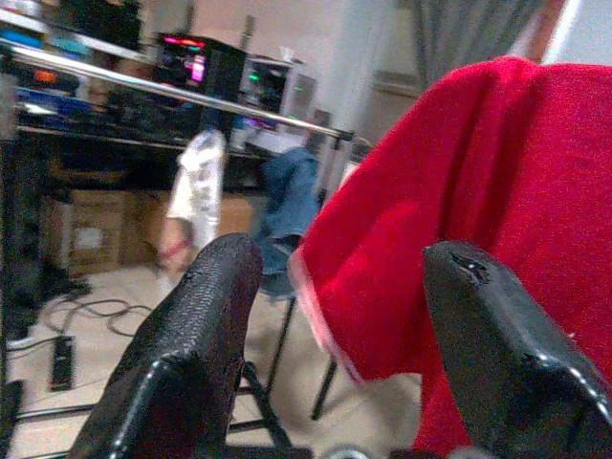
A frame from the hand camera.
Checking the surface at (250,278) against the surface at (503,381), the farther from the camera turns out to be the surface at (250,278).
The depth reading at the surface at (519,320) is 2.5 inches.
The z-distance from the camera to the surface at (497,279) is 2.9 inches.
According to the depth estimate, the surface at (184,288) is 2.8 inches from the camera.
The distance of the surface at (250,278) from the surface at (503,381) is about 2.1 inches.
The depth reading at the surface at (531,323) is 2.5 inches.
